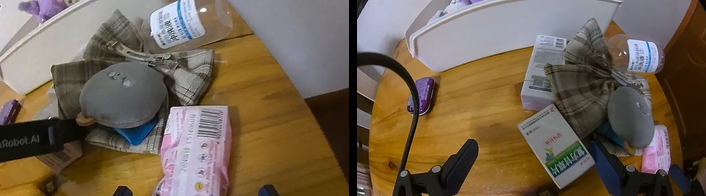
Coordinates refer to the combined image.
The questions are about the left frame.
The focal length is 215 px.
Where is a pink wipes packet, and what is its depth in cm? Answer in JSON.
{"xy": [193, 165], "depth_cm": 12.6}
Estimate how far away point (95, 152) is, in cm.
17.6
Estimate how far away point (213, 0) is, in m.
0.181
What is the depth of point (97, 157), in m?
0.172
